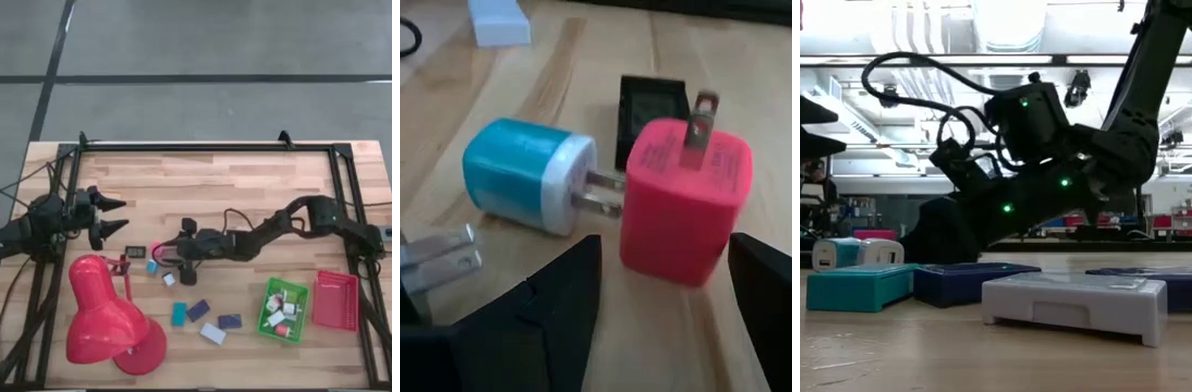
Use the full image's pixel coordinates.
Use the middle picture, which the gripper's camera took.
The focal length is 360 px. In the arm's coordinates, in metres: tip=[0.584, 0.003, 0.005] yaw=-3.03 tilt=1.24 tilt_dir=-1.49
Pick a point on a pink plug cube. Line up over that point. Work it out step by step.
Pink plug cube: pixel (686, 201)
Where the gripper would land: (675, 253)
Error right in the picture: about -0.002 m
Error up in the picture: about -0.005 m, ignoring height (the point only appears above the landing spot because of the viewpoint)
Picture right, in the arm's axes = (cos(yaw), sin(yaw)) = (cos(-3.03), sin(-3.03)) = (-0.994, -0.111)
Picture up, in the arm's axes = (-sin(yaw), cos(yaw)) = (0.111, -0.994)
Move = error right * picture right + error up * picture up = -0.002 * (-0.994, -0.111) + (-0.005) * (0.111, -0.994) = (0.001, 0.005) m
New position = tip + move = (0.584, 0.003) + (0.001, 0.005) = (0.585, 0.008) m
Length of the move = sqrt(0.001^2 + 0.005^2) = 0.005 m
Lined up before moving (within 0.02 m)? 0.005 < 0.02, so yes
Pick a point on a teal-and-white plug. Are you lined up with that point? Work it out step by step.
Teal-and-white plug: pixel (528, 173)
Where the gripper would land: (675, 253)
Error right in the picture: about -0.046 m
Error up in the picture: about 0.013 m
Picture right, in the arm's axes = (cos(yaw), sin(yaw)) = (cos(-3.03), sin(-3.03)) = (-0.994, -0.111)
Picture up, in the arm's axes = (-sin(yaw), cos(yaw)) = (0.111, -0.994)
Move = error right * picture right + error up * picture up = -0.046 * (-0.994, -0.111) + 0.013 * (0.111, -0.994) = (0.047, -0.008) m
New position = tip + move = (0.584, 0.003) + (0.047, -0.008) = (0.631, -0.005) m
Length of the move = sqrt(0.047^2 + (-0.008)^2) = 0.048 m
Lined up (within 0.02 m)? 0.048 >= 0.02, so no
